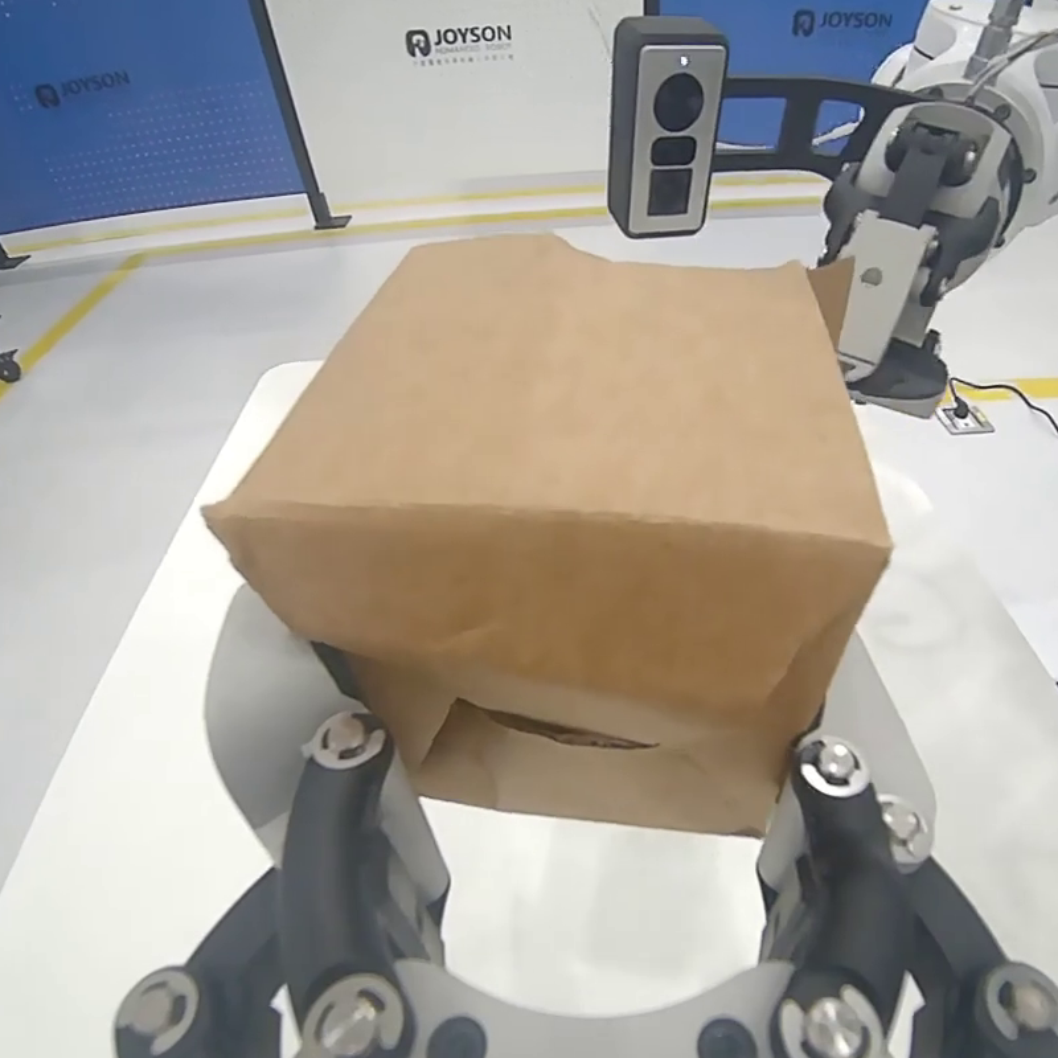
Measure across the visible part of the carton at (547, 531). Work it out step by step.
Actual size ~ 10.5 cm
Edge pixels: (516, 811), (579, 249)
Size in the image = sqrt((579 - 516)**2 + (811 - 249)**2) = 566 px
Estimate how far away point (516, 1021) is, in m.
0.061
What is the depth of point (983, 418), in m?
1.665
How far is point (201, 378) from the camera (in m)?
1.906
